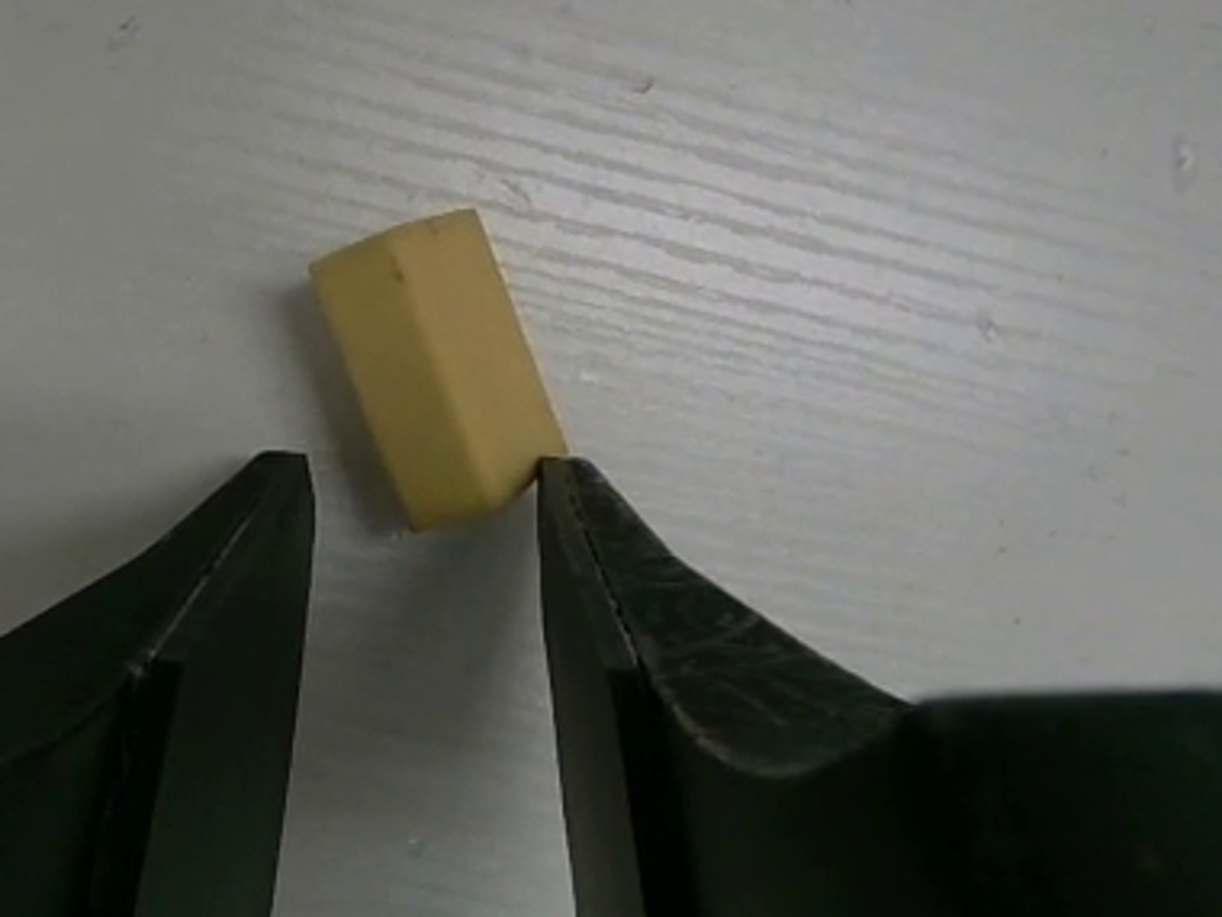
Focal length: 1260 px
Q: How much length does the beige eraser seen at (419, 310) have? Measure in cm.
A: approx. 3.3 cm
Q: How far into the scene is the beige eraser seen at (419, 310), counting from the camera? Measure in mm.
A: approx. 139 mm
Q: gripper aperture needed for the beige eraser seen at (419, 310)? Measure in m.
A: approx. 0.021 m
